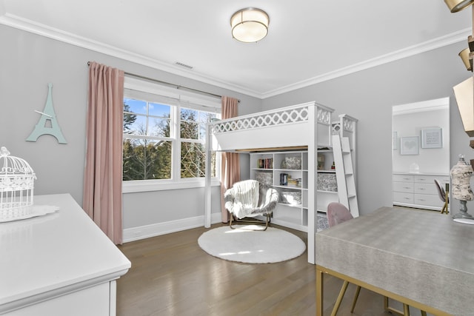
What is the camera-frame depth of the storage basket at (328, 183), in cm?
348.2
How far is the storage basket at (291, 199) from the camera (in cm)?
394.5
